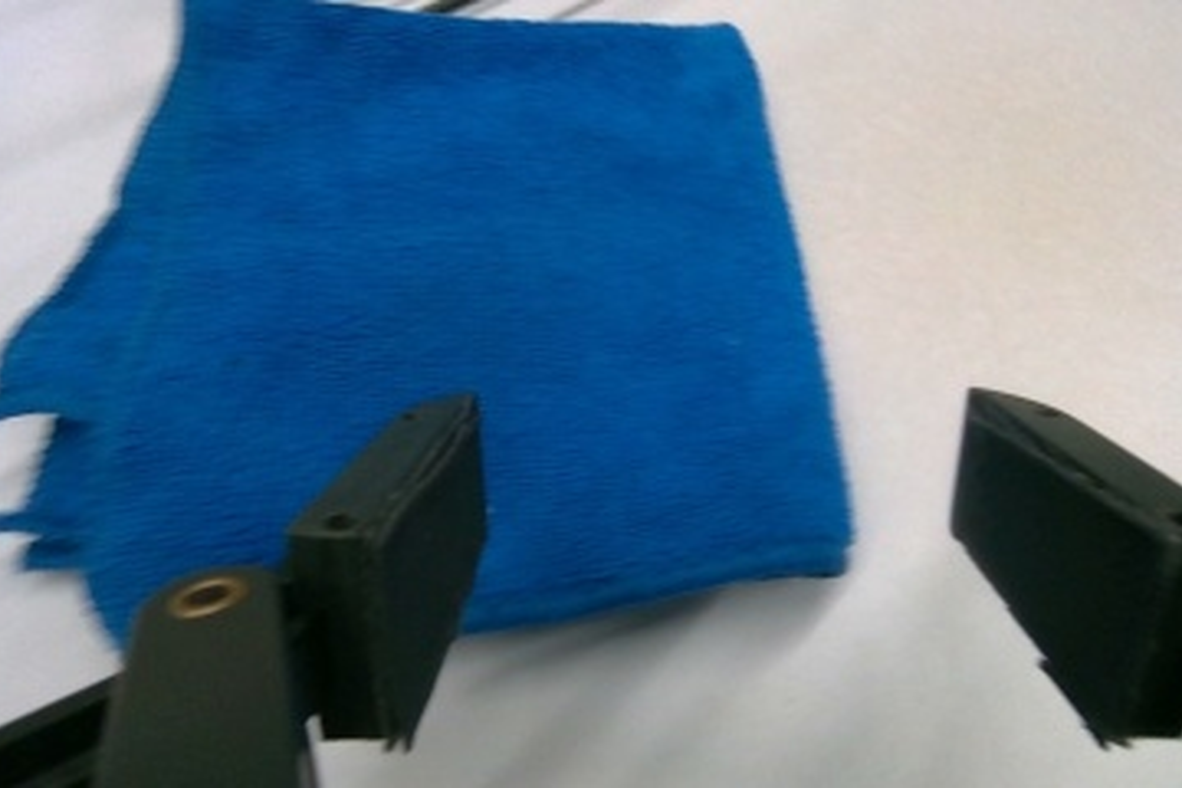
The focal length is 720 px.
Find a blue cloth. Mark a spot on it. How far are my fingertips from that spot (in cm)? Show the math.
Where the fingertips would meet: at (705, 441), depth: about 11.4 cm
Blue cloth: at (448, 205), depth: about 17.0 cm
Forward = object depth - fingertip depth = 17.0 - 11.4 = 5.6 cm
Right of the fingertips: about -5.7 cm
Down from the fingertips: about -5.3 cm
Distance = sqrt(forward^2 + right^2 + down^2) = sqrt(5.6^2 + (-5.7)^2 + (-5.3)^2) = 9.6 cm
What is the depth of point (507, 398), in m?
0.146
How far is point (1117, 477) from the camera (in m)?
0.074
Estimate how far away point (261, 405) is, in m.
0.141
